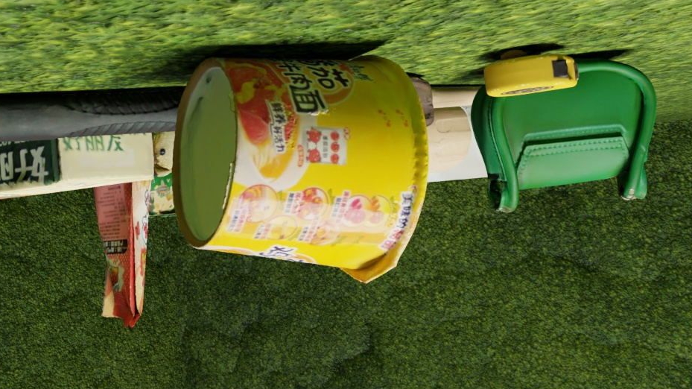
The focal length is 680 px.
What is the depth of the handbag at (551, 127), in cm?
55.6
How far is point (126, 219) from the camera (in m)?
0.701
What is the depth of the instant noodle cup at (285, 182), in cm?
40.5
